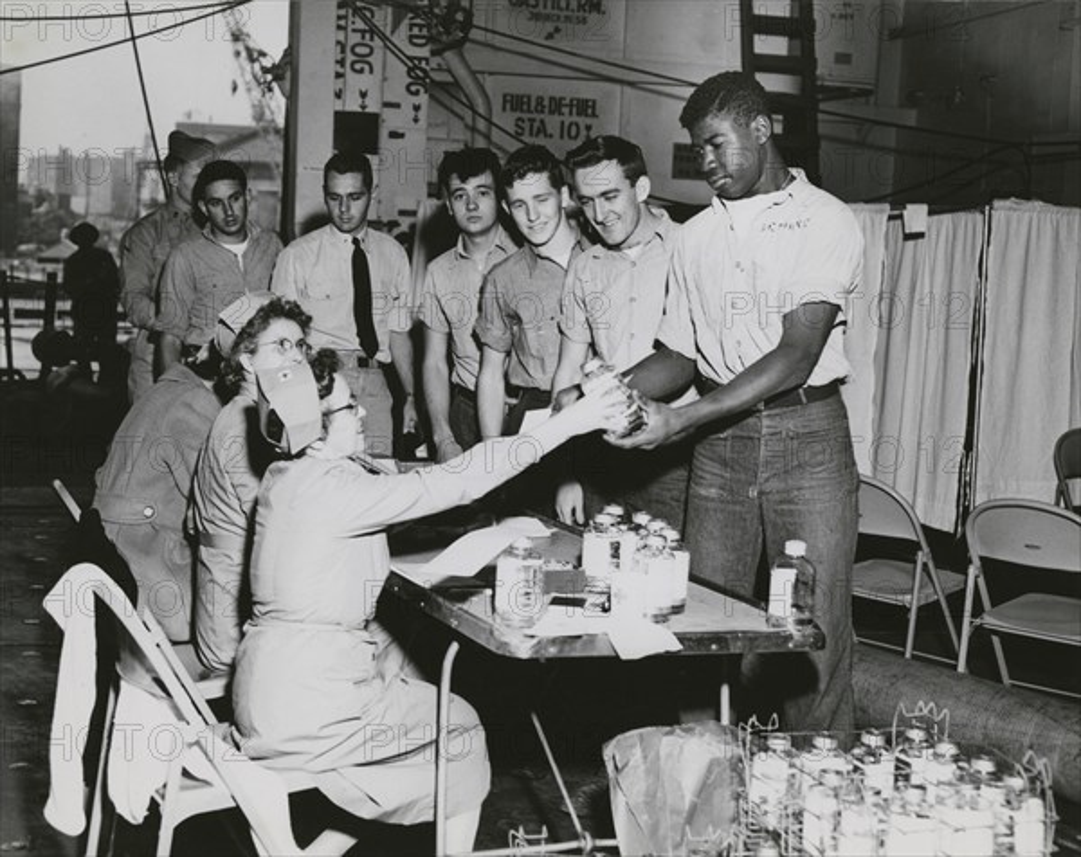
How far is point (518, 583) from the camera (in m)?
3.184
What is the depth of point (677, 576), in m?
3.275
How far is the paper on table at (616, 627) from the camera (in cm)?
306.6
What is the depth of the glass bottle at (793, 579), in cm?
327.7
